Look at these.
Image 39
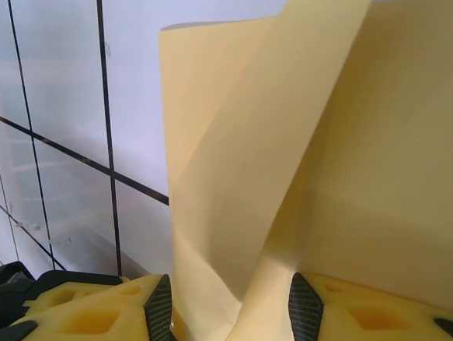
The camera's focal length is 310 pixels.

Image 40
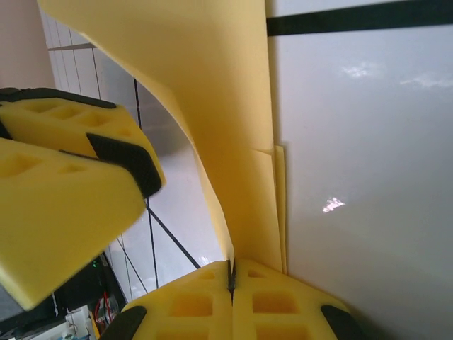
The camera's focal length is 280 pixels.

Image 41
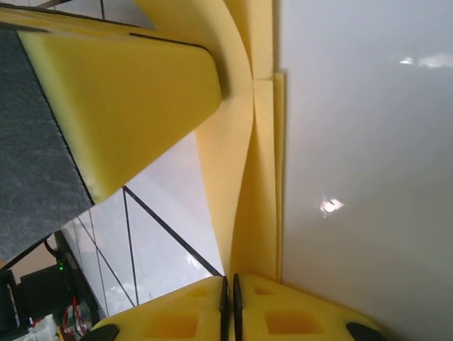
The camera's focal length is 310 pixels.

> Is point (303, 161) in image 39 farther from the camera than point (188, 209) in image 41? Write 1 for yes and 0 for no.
0
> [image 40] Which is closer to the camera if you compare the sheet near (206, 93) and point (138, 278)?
the sheet near (206, 93)
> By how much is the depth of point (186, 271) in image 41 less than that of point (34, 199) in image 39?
10.0 cm
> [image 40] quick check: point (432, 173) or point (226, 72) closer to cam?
point (432, 173)
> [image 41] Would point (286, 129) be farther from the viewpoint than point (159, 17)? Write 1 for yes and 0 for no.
0
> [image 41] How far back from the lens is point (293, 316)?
7.0 cm
